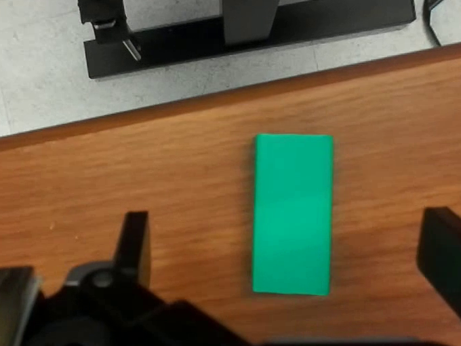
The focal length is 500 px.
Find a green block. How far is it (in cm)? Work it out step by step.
Location: (294, 216)
Opposite edges: (290, 295), (294, 134)
Apparent size = sqrt((294 - 290)**2 + (295 - 134)**2) = 161 px
Physical size ~ 6.5 cm
Depth = focal length * physical size / apparent size = 500 * 6.5 / 161 = 20.2 cm
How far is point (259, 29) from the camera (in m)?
0.85
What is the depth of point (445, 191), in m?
0.21
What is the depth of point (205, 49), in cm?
94.4
